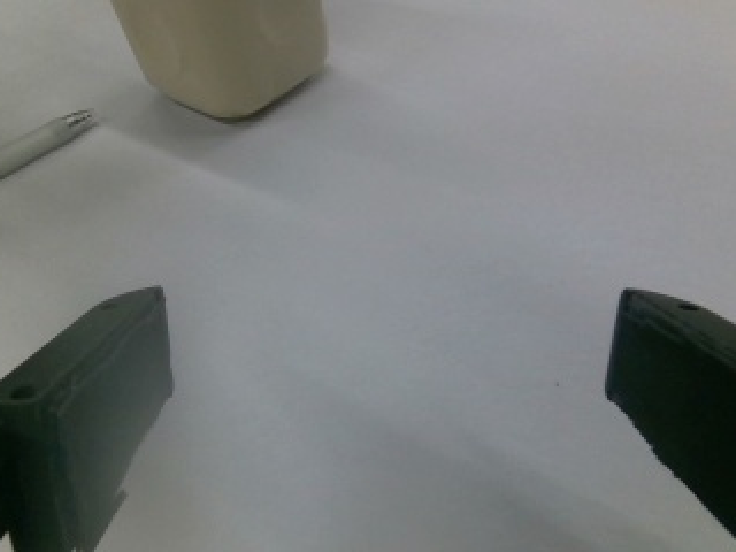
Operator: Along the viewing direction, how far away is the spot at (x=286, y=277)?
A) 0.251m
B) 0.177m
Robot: B) 0.177m
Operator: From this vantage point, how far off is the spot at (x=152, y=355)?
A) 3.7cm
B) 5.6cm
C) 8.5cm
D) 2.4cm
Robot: C) 8.5cm
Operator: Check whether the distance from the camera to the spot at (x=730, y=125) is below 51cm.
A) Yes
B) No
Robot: A) Yes
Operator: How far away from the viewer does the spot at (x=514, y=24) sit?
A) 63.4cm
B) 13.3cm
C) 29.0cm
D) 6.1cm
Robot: C) 29.0cm
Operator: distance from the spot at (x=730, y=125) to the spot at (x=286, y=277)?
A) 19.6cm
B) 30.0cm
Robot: A) 19.6cm
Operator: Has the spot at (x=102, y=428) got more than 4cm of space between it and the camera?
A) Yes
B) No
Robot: A) Yes
